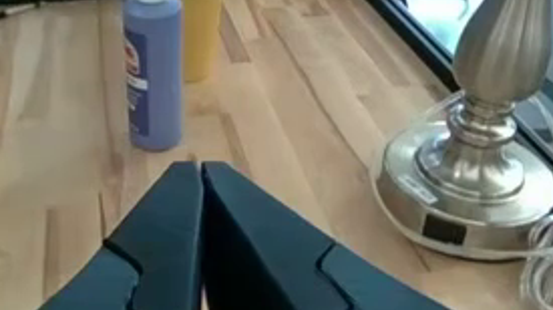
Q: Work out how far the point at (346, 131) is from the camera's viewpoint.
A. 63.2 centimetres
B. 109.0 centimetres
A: A. 63.2 centimetres
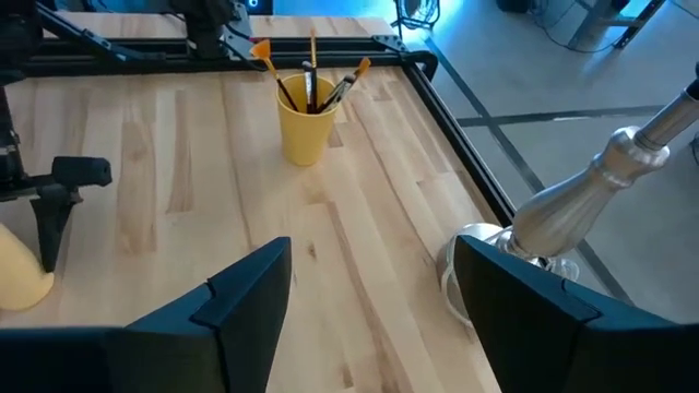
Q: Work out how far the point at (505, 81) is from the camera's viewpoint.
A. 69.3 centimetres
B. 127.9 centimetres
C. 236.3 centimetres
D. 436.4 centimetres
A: C. 236.3 centimetres
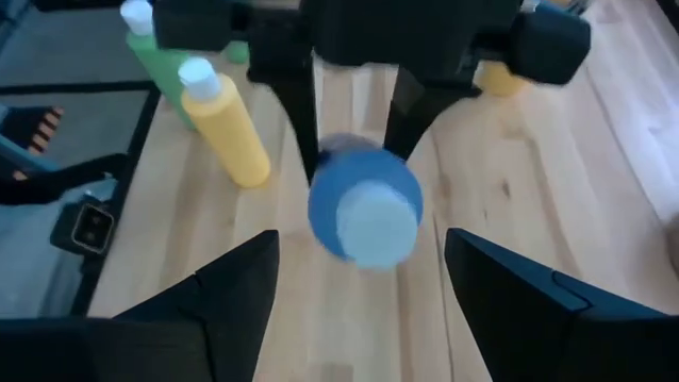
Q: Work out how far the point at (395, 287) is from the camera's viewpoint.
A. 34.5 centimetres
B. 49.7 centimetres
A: A. 34.5 centimetres
